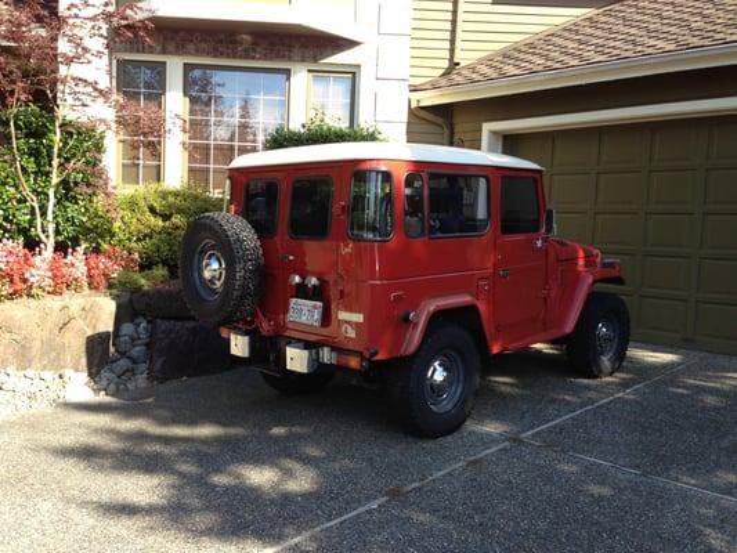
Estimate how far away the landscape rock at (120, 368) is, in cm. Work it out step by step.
Edges: (112, 373), (131, 361)
True size ≈ 21.7 cm
Size in pixels = sqrt((131 - 112)^2 + (373 - 361)^2) = 22 px
Focal length ≈ 720 px
Distance = focal length * true size / size in pixels = 720 * 21.7 / 22 = 710.2 cm
